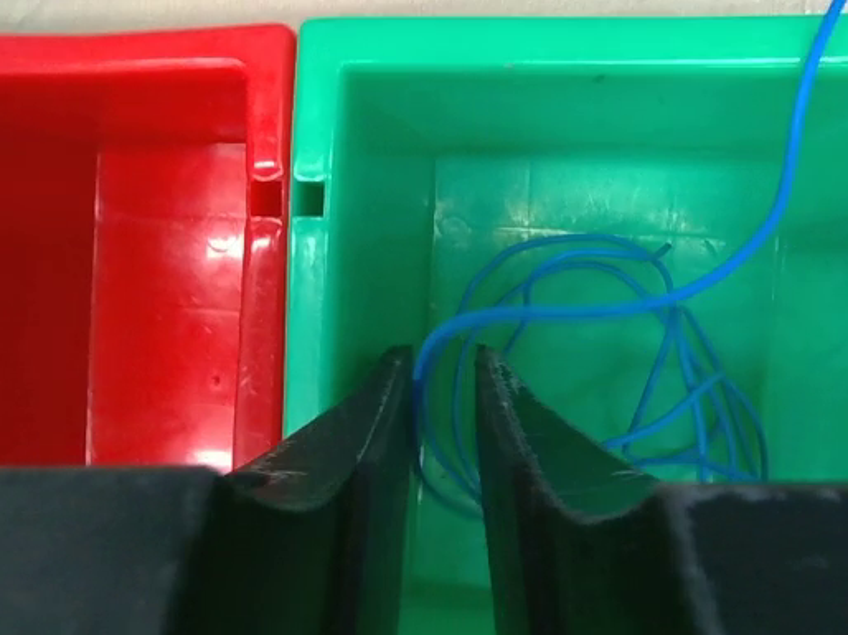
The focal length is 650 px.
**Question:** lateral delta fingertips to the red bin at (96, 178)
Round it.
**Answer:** 0.12 metres left

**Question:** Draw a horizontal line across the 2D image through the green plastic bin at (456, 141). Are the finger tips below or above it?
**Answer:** below

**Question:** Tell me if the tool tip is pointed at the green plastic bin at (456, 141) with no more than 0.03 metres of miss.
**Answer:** yep

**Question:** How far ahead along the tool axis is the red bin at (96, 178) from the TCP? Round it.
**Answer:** about 0.09 metres

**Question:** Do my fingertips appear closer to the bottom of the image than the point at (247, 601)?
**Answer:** nope

